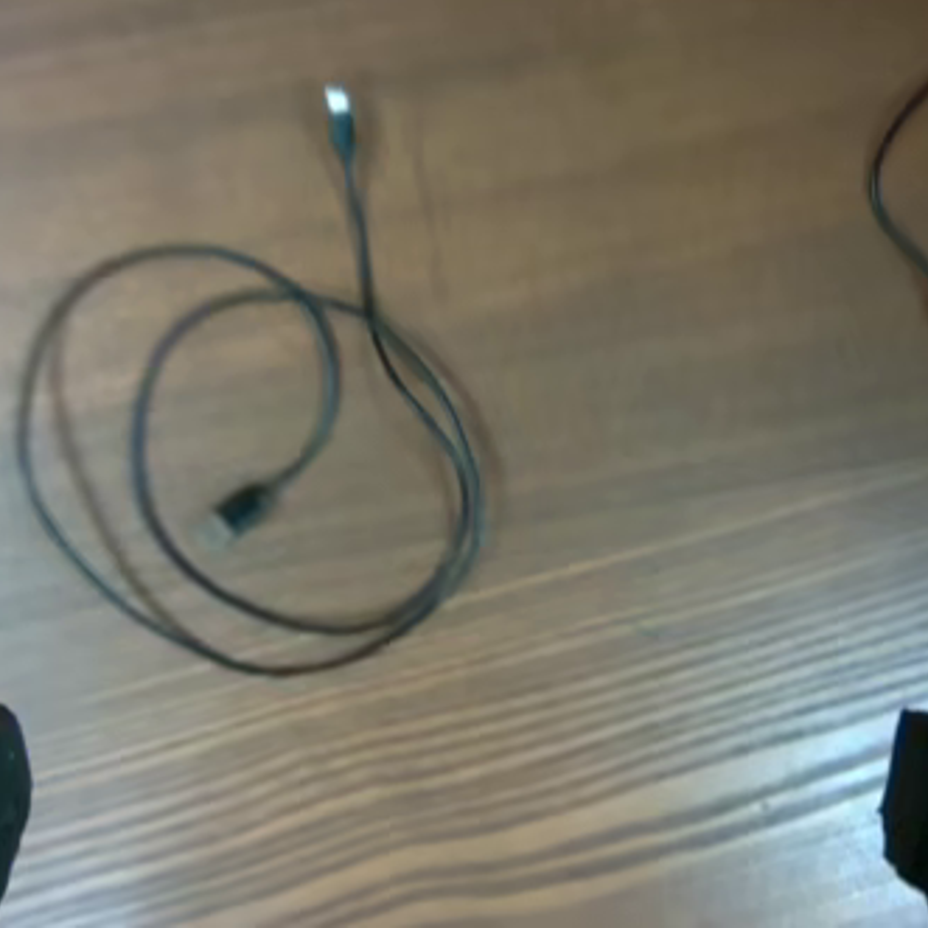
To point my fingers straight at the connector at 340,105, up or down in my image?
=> up
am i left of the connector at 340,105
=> no
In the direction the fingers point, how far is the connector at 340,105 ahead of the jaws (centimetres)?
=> 34.2
